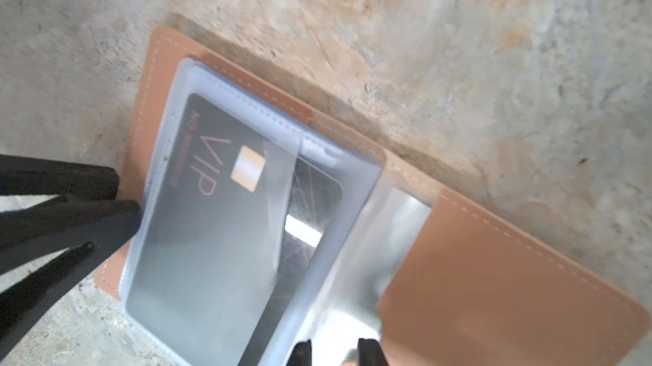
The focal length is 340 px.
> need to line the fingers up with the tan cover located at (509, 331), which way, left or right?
right
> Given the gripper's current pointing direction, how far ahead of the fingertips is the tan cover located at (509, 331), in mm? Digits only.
11
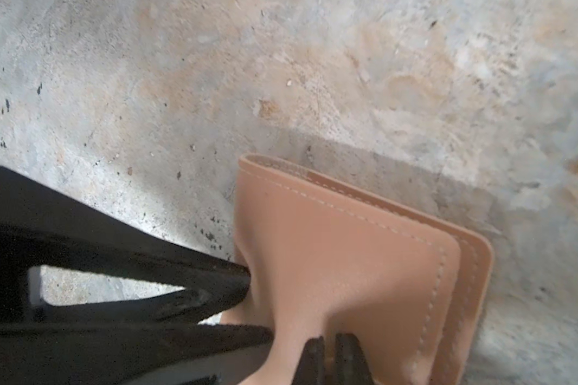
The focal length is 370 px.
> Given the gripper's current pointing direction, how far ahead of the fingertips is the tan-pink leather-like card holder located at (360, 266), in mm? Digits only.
15
